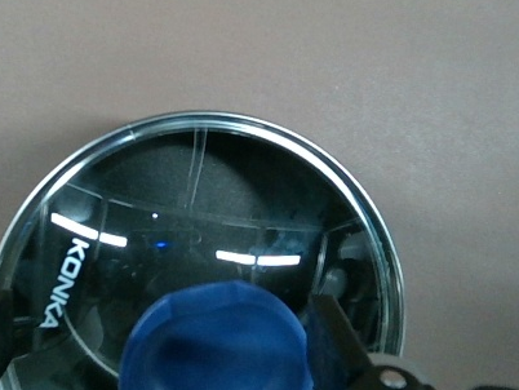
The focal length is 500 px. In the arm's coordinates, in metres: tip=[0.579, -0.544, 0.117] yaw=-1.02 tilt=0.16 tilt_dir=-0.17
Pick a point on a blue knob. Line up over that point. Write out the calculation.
Blue knob: pixel (221, 359)
Where the gripper would land: (161, 322)
Offset right in the image ≈ 0.018 m
Offset up in the image ≈ -0.009 m
Image right, in the arm's axes = (cos(yaw), sin(yaw)) = (cos(-1.02), sin(-1.02)) = (0.523, -0.852)
Image up, in the arm's axes = (-sin(yaw), cos(yaw)) = (0.852, 0.523)
Move = offset right · image right + offset up · image up = 0.018 · (0.523, -0.852) + (-0.009) · (0.852, 0.523) = (0.002, -0.020) m
Goal = tip + move = (0.579, -0.544) + (0.002, -0.020) = (0.581, -0.564) m
Distance to move = √(0.002² + (-0.020)²) = 0.02010 m
Already lined up (within 0.02 m)? 0.02010 ≥ 0.02, so no
